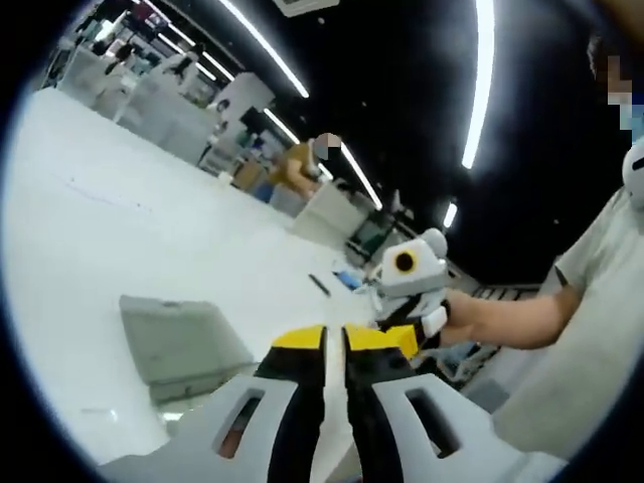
(1) Is the spot at pixel 406,272 at a shallower depth than the spot at pixel 272,79?
Solution: Yep
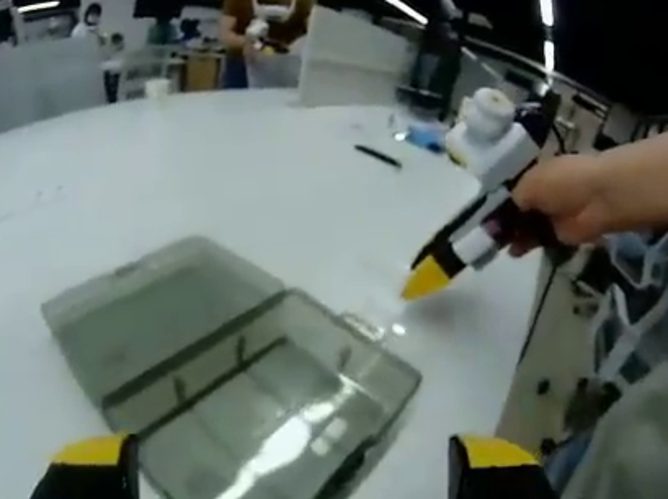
(2) Is the spot at pixel 182,80 at a shallower depth than the spot at pixel 513,121?
Solution: Nope
